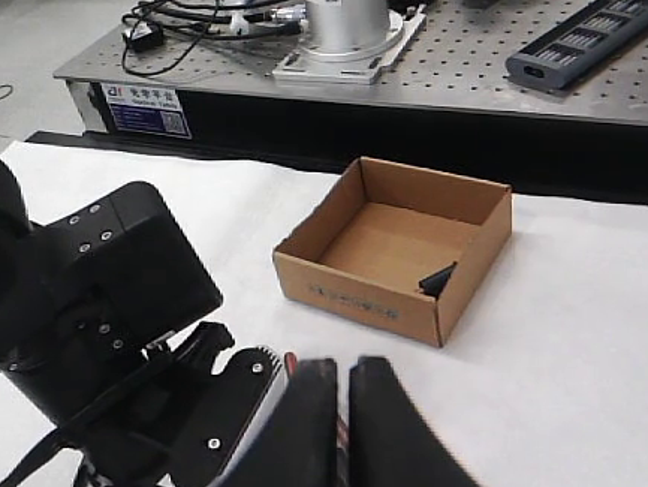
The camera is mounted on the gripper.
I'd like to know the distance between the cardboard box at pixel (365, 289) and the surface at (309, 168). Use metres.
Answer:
0.27 m
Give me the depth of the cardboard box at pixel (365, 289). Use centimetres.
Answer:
55 cm
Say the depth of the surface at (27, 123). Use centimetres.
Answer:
261 cm
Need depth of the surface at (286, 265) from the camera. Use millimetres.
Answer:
588 mm
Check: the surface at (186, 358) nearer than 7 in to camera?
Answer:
No
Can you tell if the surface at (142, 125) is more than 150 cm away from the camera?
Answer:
No
